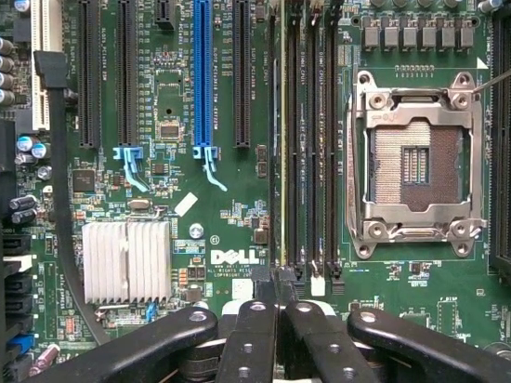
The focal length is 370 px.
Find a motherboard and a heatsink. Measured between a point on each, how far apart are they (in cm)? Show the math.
Motherboard: at (207, 137), depth ≈ 19.6 cm
Heatsink: at (126, 264), depth ≈ 19.7 cm
Gap across the image ≈ 8.1 cm
Depth gap = 19.7 - 19.6 = 0.1 cm
Distance = √(gap across the image² + depth gap²) = √(8.1² + 0.1²) = 8.1 cm
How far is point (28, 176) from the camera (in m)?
0.20
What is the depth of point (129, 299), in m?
0.20
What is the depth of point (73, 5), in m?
0.20
